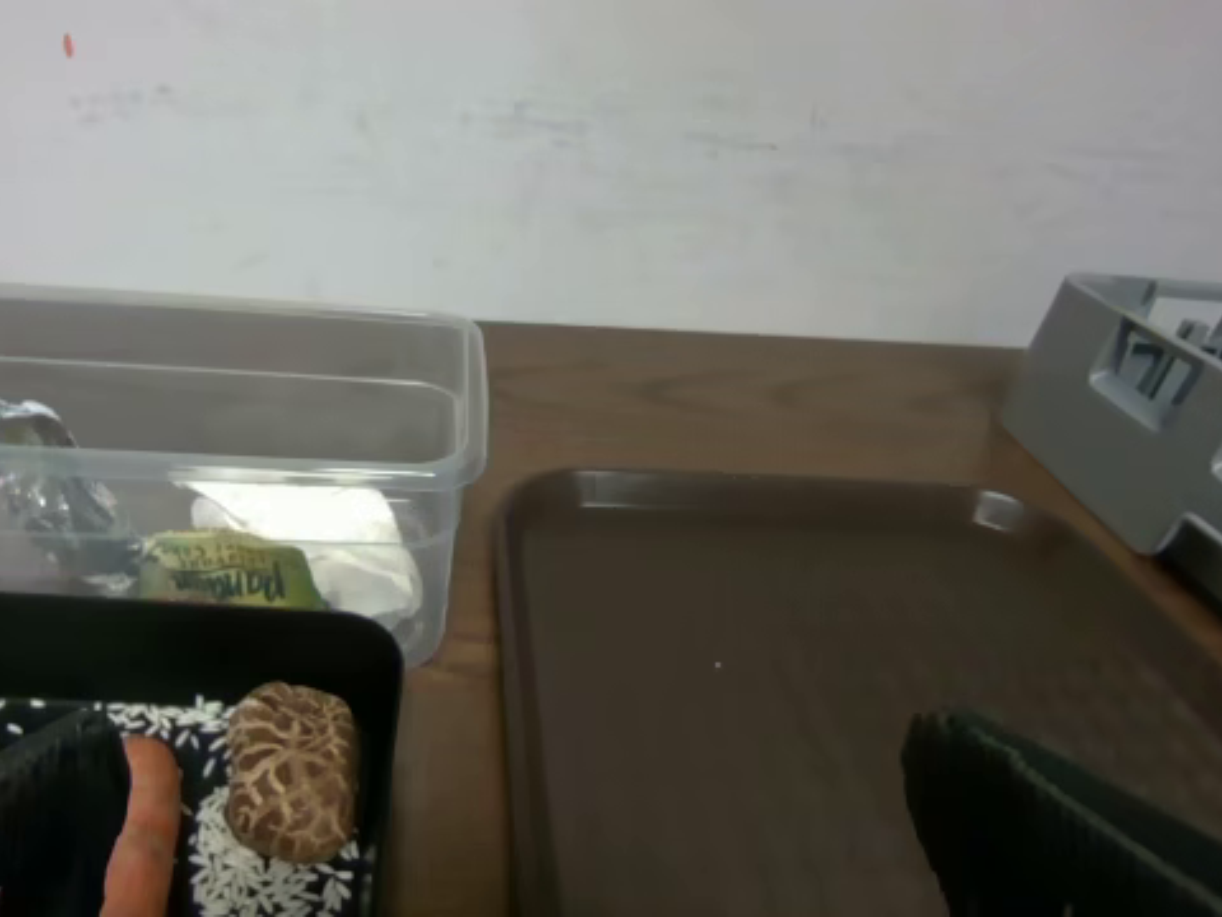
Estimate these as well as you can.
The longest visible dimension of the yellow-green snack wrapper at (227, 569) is 2.1 inches.
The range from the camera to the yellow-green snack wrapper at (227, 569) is 10.9 inches.
